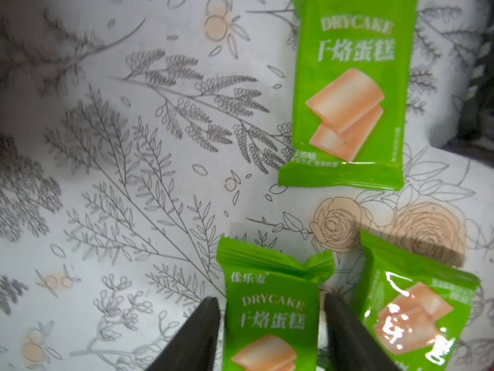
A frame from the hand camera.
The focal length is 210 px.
What's the camera depth reading for the green cookie packet at <266, 324>?
1) 3.4 in
2) 2.3 in
1

